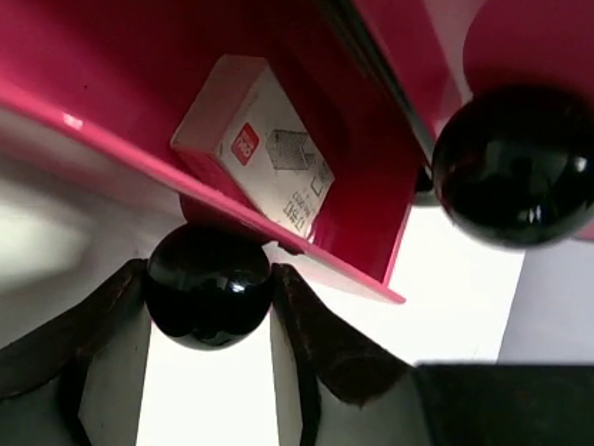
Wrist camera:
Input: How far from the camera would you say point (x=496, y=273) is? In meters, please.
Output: approx. 0.647 meters
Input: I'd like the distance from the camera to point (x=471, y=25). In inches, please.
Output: approx. 3.7 inches
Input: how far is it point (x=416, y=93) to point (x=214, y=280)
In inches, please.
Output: approx. 2.4 inches
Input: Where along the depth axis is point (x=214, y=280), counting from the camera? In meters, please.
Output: approx. 0.128 meters
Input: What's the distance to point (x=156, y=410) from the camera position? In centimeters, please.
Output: approx. 17.9 centimeters
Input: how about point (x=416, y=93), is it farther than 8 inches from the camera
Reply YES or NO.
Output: NO
